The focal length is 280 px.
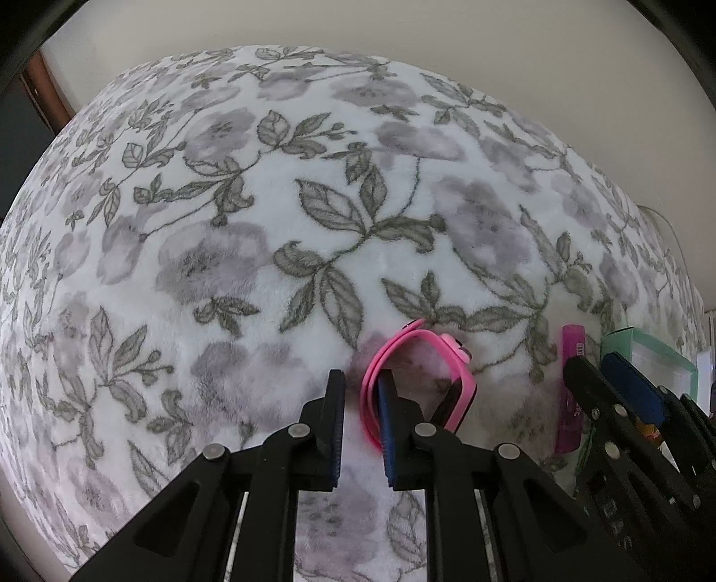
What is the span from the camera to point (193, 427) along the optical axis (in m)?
0.114

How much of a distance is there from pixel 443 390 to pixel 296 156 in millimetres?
167

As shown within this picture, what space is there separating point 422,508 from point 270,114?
0.285 metres

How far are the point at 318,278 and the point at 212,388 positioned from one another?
0.079 meters

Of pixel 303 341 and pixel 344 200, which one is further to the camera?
pixel 344 200

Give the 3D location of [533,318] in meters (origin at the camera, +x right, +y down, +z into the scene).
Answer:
(0.106, 0.006, 0.141)

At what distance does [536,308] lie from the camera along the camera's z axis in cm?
14.3

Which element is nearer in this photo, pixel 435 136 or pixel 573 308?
pixel 573 308

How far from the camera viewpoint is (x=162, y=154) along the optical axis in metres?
0.160

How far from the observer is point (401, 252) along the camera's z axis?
0.477 feet

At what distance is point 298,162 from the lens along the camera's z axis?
15.9 cm

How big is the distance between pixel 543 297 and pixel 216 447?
0.601ft

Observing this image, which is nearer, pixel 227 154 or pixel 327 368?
pixel 327 368

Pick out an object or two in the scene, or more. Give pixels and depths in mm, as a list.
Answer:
- pink toy watch (419, 390): 127 mm

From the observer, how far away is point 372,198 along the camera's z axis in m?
0.154

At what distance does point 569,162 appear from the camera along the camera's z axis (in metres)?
0.189

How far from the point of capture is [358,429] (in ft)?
0.396

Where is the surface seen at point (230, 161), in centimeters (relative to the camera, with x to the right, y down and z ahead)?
(-8.8, -10.2, 15.8)
